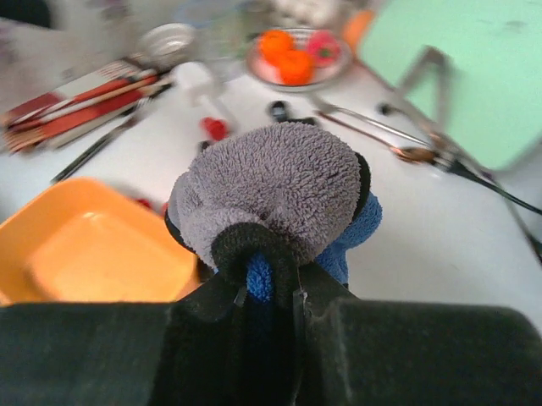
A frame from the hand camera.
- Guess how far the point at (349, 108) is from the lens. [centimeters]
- 59 cm
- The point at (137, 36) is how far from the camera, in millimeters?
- 732 mm
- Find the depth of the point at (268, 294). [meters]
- 0.08 m
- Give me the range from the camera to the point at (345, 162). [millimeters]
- 114 mm
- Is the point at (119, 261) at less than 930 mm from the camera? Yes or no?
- Yes
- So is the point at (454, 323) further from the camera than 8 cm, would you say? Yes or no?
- No
